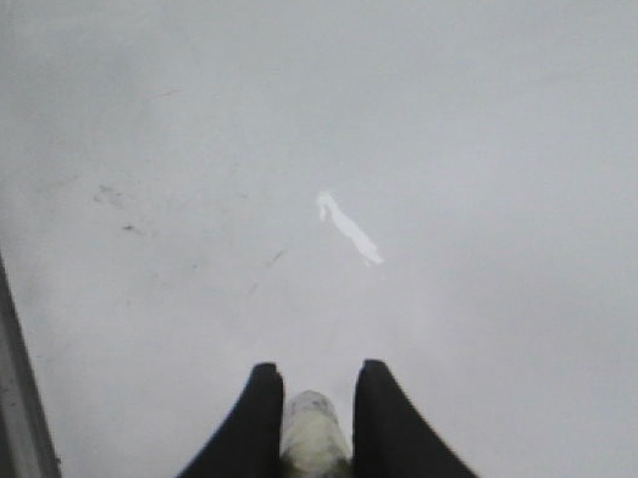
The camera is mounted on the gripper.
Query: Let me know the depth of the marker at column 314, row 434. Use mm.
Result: 88 mm
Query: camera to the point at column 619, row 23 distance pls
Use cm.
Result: 21.2 cm
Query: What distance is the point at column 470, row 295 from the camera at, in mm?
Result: 206 mm
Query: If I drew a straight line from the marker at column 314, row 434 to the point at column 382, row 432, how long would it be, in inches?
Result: 0.4 in
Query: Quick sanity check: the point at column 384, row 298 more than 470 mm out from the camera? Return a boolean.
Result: false
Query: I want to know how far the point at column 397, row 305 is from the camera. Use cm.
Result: 21.6 cm
